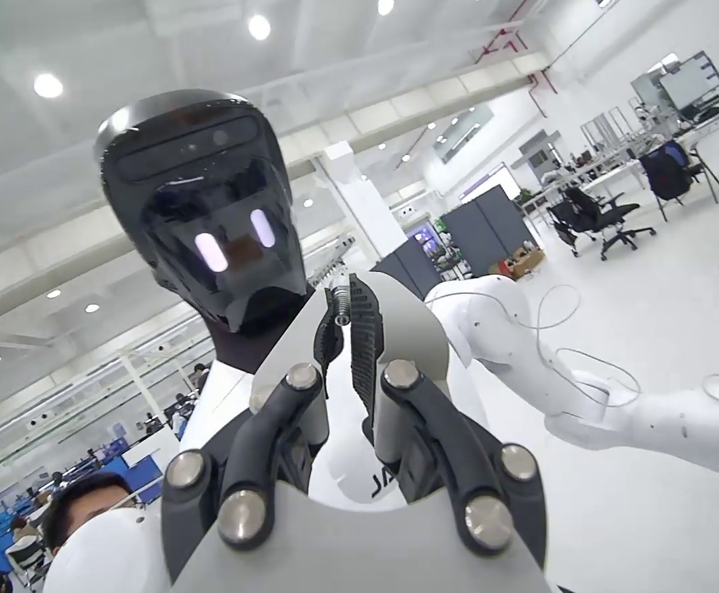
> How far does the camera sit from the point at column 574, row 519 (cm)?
119.7cm
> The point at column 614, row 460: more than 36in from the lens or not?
yes
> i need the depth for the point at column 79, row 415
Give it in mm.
5179mm
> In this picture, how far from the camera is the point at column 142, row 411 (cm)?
541.5cm
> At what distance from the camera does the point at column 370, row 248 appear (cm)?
471.7cm
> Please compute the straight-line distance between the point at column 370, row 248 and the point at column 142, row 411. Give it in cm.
458.8cm
